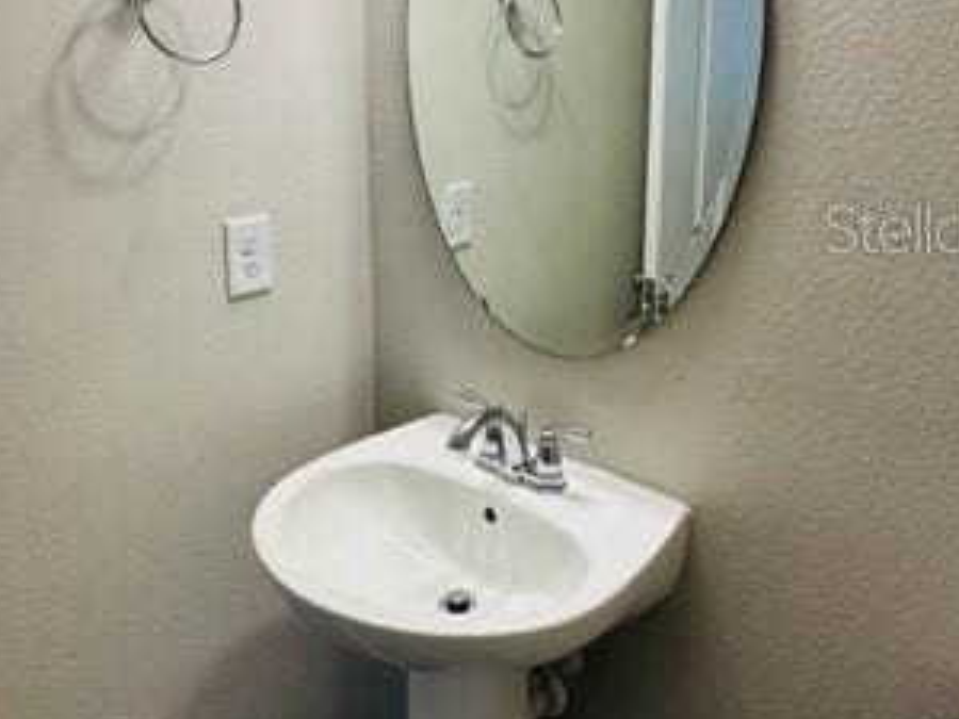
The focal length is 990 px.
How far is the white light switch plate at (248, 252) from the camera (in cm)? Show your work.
Endpoints: (245, 215), (252, 298)
Physical span ≈ 12.7 cm
Span in the image = √((252 − 245)² + (298 − 215)²) = 83 px
Distance = focal length × physical span ÷ span in the image = 990 × 12.7 ÷ 83 = 151.5 cm
